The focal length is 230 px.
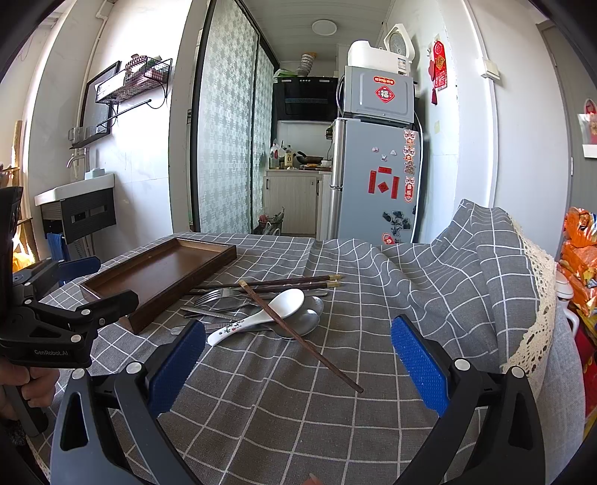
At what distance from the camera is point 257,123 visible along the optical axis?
6.044 feet

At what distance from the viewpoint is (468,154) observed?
604mm

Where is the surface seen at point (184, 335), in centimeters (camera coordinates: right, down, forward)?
(-4.8, 3.6, 8.5)

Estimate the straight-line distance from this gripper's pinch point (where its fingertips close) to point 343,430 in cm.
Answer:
11.0

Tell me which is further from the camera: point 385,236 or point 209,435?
point 385,236

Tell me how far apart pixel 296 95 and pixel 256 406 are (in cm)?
278.1

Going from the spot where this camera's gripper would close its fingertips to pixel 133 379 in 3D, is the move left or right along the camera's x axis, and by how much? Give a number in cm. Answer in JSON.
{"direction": "left", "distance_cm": 5.7}

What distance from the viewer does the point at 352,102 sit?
0.794 m

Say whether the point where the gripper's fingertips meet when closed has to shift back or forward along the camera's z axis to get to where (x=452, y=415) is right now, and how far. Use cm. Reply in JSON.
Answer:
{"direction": "back", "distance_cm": 8.9}

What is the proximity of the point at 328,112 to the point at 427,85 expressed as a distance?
5.665 ft

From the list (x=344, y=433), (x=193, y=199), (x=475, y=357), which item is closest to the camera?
(x=344, y=433)

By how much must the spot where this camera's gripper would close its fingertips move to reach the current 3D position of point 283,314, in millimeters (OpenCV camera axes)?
(-19, 39, 138)

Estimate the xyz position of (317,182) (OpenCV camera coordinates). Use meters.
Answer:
(0.193, -0.683, 2.187)

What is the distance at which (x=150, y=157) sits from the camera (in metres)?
0.744

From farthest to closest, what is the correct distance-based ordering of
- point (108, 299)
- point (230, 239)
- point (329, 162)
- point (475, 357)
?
point (329, 162), point (230, 239), point (475, 357), point (108, 299)

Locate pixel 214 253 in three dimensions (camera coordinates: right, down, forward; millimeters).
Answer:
(-173, 5, 454)

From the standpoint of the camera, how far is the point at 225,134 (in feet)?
4.225

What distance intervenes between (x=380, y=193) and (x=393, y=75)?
563mm

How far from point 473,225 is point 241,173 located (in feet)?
5.427

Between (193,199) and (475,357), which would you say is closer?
(475,357)

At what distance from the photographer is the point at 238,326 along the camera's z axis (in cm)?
24.5

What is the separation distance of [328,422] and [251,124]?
203.3 centimetres

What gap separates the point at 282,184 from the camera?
7.330ft

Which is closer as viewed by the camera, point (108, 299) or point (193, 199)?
point (108, 299)

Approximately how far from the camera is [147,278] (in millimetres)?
340

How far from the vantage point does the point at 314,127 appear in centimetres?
239.3

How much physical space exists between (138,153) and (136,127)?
12.6 centimetres
